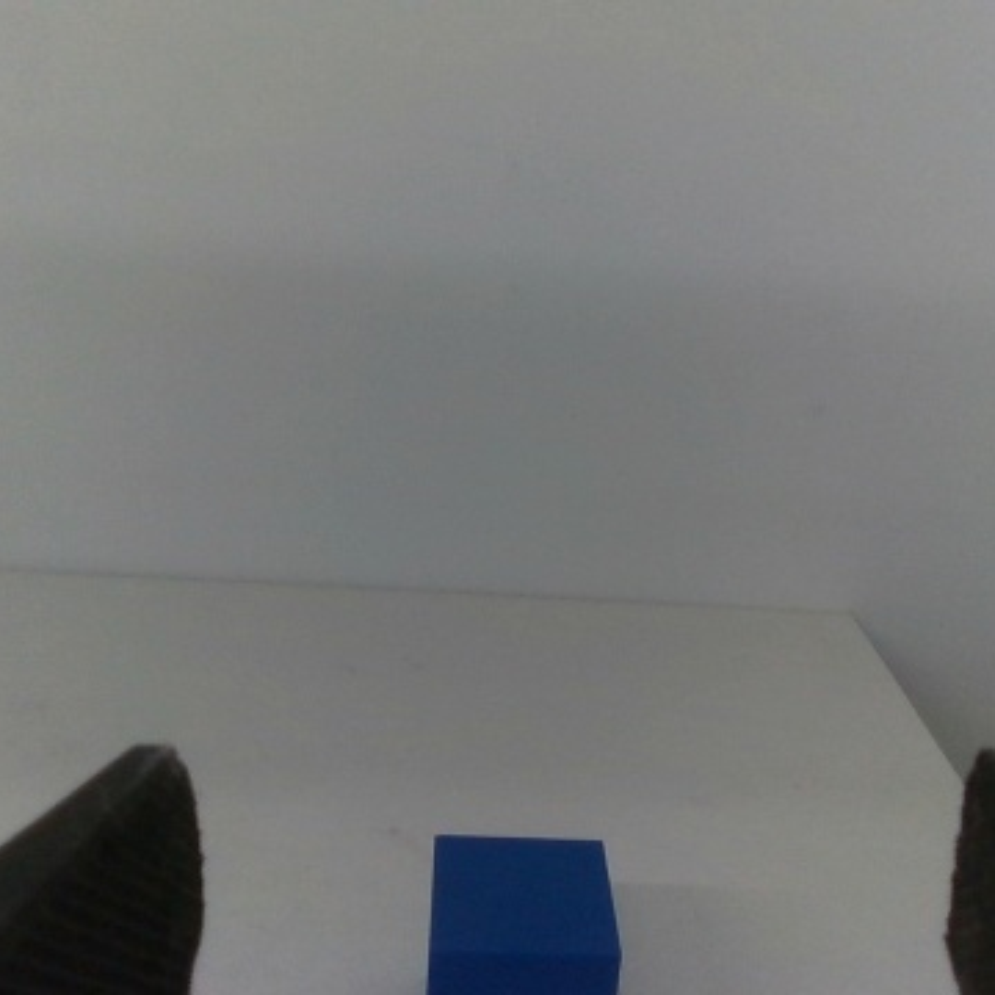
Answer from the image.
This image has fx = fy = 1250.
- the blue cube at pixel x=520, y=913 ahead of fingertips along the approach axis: 17.9 centimetres
